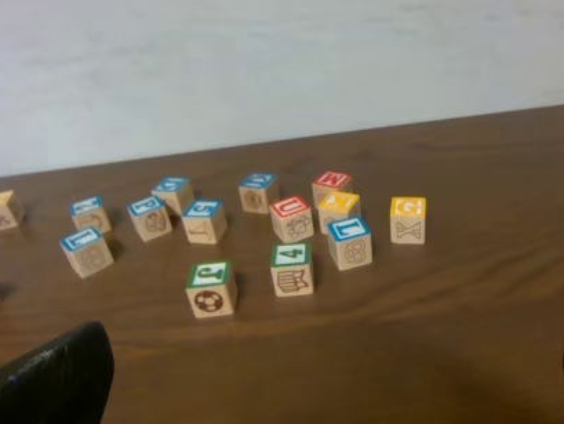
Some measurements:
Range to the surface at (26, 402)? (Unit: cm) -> 7.2 centimetres.
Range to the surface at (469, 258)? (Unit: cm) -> 35.9 centimetres.
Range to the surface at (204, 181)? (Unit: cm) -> 55.2 centimetres.
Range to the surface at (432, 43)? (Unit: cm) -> 55.2 centimetres.
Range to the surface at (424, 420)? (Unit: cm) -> 25.2 centimetres.
